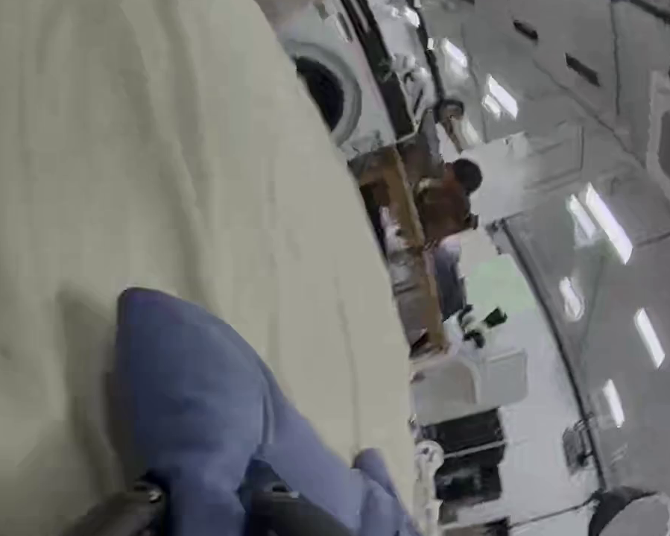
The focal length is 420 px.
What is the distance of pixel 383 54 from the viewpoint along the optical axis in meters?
1.272

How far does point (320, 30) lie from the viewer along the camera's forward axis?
47.05 inches

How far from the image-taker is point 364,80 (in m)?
1.325

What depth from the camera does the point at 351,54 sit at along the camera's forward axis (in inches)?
49.54

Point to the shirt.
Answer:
[185,399]
